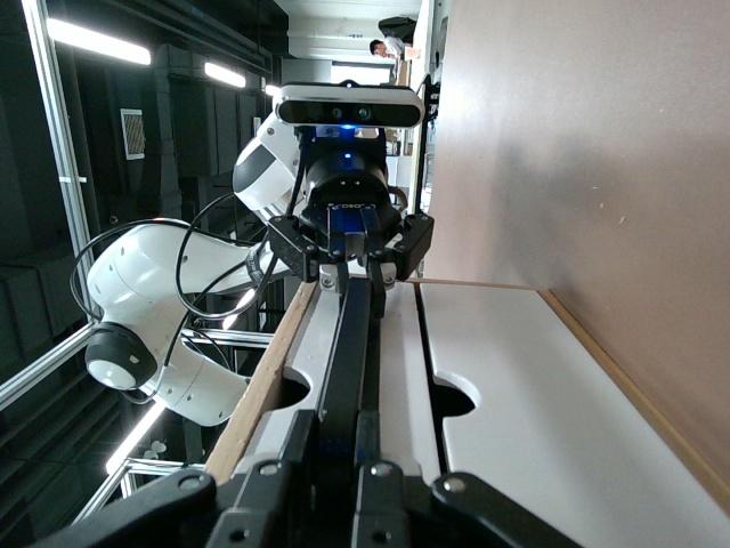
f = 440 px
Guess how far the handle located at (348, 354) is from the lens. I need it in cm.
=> 19.5 cm
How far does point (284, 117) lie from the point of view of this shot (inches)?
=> 13.9 in
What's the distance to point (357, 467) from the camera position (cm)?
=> 12.3 cm
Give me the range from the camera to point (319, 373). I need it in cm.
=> 24.0 cm
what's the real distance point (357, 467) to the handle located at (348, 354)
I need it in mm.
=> 74 mm
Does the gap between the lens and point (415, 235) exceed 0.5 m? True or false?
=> False
